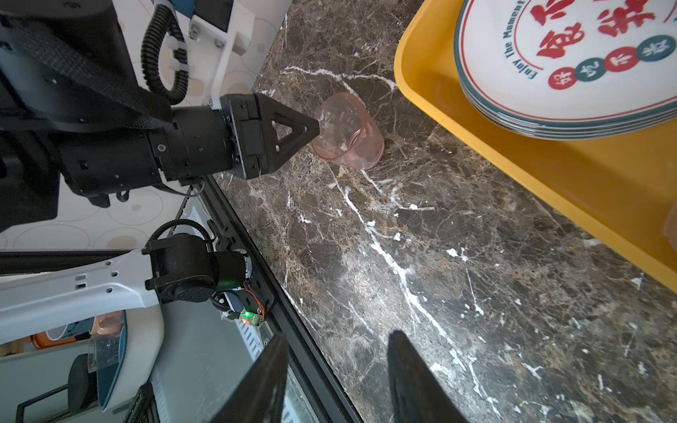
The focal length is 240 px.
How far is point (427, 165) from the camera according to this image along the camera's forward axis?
0.282 metres

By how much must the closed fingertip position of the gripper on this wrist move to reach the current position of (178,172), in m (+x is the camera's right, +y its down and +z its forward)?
(-0.129, -0.079, 0.098)

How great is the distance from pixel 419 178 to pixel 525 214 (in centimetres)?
10.8

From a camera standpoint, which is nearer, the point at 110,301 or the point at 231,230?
the point at 110,301

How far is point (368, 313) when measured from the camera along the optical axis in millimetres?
302

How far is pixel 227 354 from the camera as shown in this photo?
1.459ft

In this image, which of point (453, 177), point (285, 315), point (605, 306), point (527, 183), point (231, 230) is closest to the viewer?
point (527, 183)

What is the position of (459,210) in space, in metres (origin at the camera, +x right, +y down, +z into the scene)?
(0.131, 0.001, 0.258)

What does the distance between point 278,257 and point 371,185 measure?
201 millimetres

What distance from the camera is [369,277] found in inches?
12.10

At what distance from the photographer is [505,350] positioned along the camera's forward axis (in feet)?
0.727

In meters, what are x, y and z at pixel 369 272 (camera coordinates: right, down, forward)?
(0.040, 0.077, 0.308)

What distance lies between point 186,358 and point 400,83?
0.652m

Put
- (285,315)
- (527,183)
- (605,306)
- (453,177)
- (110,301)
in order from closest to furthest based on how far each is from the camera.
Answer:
(527,183) → (605,306) → (453,177) → (110,301) → (285,315)

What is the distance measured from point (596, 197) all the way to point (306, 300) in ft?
1.116

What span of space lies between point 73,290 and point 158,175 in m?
0.211

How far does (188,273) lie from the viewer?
0.321m

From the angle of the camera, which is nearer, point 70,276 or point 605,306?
point 605,306

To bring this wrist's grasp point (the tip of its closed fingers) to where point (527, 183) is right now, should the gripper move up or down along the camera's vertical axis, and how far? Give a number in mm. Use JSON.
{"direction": "up", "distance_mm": 68}

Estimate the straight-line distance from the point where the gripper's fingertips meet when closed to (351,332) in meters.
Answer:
0.242

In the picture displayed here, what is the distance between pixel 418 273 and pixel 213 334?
43.6 cm

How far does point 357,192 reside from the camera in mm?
333

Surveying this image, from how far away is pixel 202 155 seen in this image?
0.199 metres

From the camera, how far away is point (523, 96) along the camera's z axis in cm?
20.8

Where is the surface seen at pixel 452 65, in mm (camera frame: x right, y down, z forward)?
(132, -156, 275)

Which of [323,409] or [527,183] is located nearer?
[527,183]

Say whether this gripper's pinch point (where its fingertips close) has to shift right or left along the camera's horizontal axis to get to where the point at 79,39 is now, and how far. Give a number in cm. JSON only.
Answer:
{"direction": "left", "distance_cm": 12.5}
